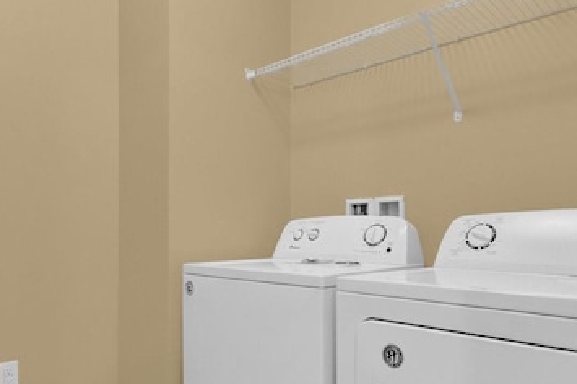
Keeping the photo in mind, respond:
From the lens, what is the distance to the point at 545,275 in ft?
4.07

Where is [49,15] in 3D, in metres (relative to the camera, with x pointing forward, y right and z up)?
(1.78, -0.89, 0.65)

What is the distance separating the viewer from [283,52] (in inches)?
89.2

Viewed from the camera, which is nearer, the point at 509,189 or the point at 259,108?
the point at 509,189

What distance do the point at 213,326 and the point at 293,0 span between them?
5.12 ft

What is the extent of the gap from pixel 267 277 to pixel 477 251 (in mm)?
595

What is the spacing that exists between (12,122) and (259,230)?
1.02m

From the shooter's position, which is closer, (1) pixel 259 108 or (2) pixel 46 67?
(2) pixel 46 67

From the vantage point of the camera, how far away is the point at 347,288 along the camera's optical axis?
116 centimetres

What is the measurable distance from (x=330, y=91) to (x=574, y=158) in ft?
3.19

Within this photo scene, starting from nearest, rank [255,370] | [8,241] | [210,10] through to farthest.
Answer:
[255,370] → [8,241] → [210,10]

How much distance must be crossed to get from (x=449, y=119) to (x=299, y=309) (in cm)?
94

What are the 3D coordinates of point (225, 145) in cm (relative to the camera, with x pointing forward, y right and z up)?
(193, -26, 18)

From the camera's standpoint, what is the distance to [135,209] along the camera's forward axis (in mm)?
1837

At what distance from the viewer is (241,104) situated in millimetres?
2020

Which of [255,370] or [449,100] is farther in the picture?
[449,100]

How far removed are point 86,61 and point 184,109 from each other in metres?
0.47

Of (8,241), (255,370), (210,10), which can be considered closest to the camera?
(255,370)

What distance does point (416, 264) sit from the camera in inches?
63.9

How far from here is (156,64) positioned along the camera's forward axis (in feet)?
5.90

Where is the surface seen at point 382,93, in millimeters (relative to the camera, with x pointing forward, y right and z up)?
(1978, 364, 382)

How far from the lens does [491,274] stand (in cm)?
127

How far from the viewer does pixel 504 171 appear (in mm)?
1646
